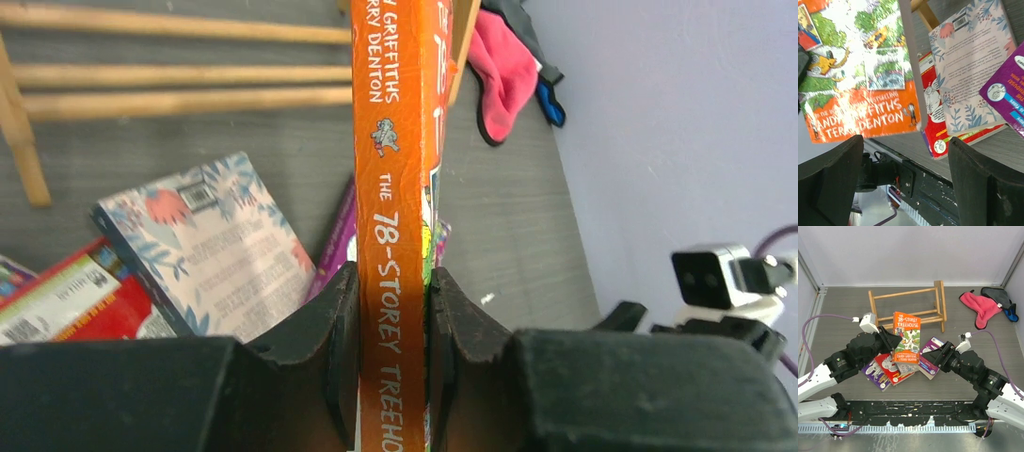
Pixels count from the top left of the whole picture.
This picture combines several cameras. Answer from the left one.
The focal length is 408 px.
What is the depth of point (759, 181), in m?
0.555
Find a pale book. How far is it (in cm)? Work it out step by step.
Location: (217, 246)
Opposite edges: (148, 287), (278, 207)
Apparent size = √((278 - 148)² + (287 - 207)²) = 153 px
True size ≈ 12.7 cm
Distance from the camera = focal length × true size / apparent size = 408 × 12.7 / 153 = 33.9 cm
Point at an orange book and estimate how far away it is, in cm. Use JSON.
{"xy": [395, 141], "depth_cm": 11.8}
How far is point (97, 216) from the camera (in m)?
0.272
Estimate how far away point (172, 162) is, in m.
0.354
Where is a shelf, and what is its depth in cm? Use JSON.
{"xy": [187, 75], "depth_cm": 33.9}
